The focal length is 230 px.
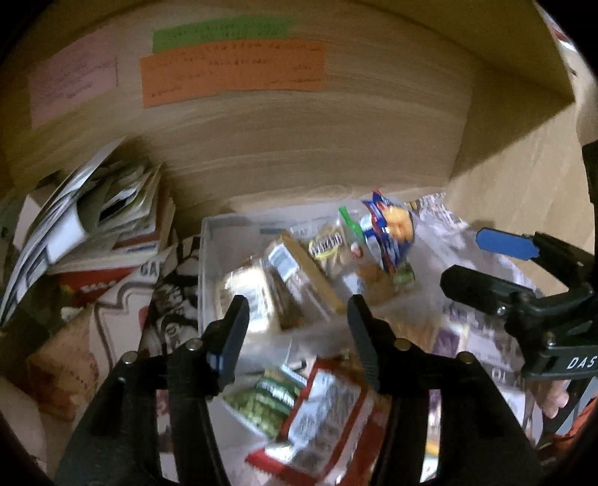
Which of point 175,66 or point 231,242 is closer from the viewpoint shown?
point 175,66

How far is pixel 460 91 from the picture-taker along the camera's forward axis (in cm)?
26.8

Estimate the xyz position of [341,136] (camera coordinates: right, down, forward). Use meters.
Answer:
(0.057, -0.142, 0.284)

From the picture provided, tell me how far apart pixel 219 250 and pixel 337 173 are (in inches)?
7.73

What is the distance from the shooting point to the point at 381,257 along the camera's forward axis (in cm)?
21.4

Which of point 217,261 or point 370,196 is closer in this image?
point 217,261

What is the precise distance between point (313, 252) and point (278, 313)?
0.279 feet

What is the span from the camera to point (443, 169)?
38.1 centimetres

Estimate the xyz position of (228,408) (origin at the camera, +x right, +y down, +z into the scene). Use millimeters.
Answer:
(-58, 137, 146)

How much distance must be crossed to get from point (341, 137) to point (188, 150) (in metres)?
0.197

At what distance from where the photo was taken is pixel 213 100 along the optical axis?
0.203m

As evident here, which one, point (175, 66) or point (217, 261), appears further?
point (217, 261)

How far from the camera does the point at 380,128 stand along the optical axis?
0.291m

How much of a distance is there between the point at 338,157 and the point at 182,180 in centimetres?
21.0

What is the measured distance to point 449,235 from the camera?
0.363 metres

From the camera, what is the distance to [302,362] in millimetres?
198

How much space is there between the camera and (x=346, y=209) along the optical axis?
0.930 feet
